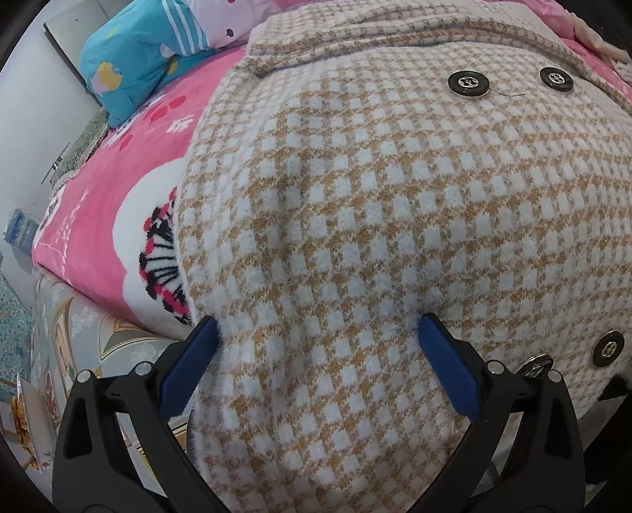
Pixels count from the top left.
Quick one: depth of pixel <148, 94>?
It's about 46.8 cm away.
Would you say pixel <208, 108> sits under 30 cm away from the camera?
yes
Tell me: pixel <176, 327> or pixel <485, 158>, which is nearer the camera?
That would be pixel <485, 158>.
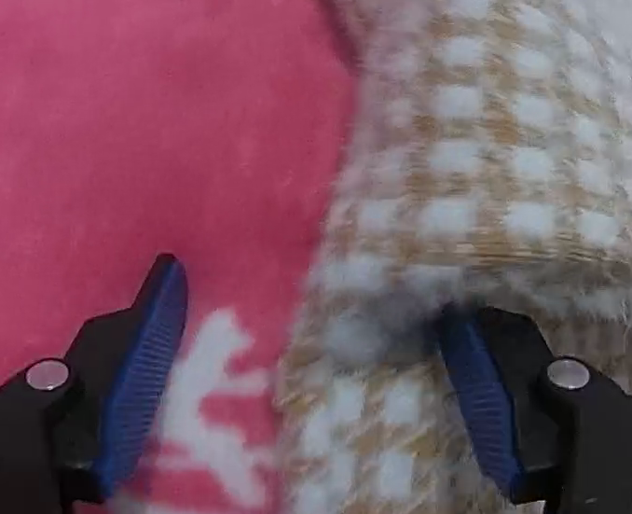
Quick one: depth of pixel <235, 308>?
It's about 12.7 cm away.
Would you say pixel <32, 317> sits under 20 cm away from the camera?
yes
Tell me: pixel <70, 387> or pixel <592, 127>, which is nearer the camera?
That would be pixel <70, 387>.
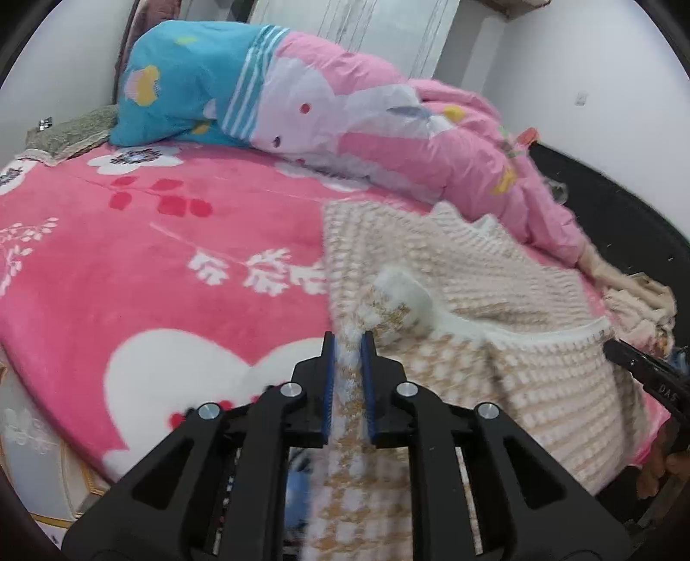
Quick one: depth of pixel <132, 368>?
It's about 11.6 cm away.
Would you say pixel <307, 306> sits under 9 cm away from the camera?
no
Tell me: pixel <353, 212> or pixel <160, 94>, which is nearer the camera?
That would be pixel <353, 212>.
